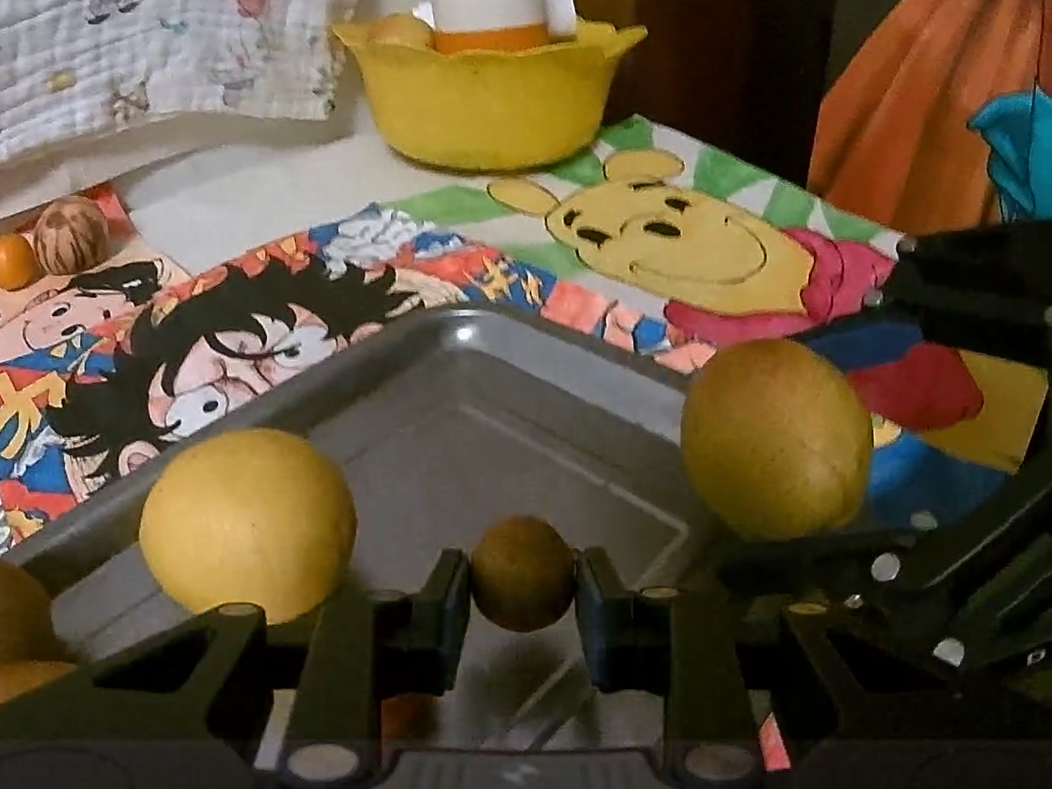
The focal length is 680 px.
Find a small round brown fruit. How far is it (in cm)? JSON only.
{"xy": [522, 566], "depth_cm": 15.2}
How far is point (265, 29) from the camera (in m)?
0.392
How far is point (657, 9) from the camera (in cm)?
49.8
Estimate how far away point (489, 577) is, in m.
0.153
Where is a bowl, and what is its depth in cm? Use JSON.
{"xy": [467, 109], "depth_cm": 40.2}
